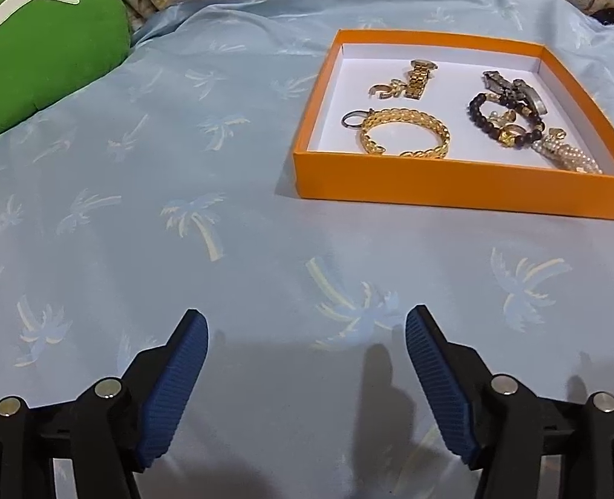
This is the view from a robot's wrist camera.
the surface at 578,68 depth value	267 mm
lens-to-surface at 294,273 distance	170 mm
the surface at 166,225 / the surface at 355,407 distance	141 mm
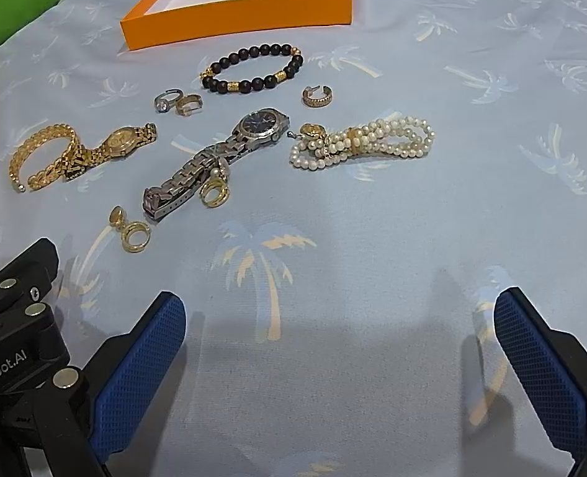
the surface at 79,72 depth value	293 mm
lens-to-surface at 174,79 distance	254 mm
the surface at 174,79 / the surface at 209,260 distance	164 mm
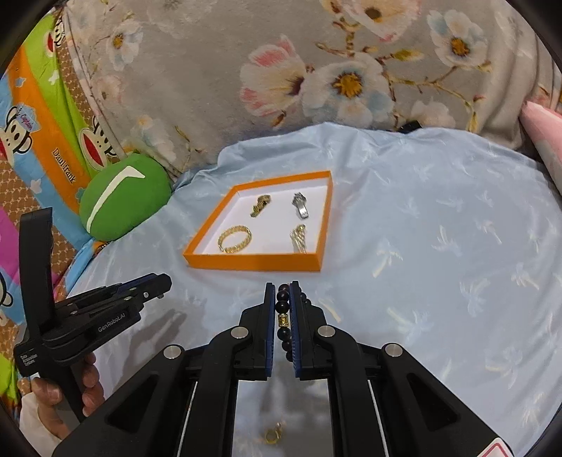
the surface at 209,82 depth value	419 mm
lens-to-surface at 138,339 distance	234 mm
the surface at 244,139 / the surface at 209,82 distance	195 mm
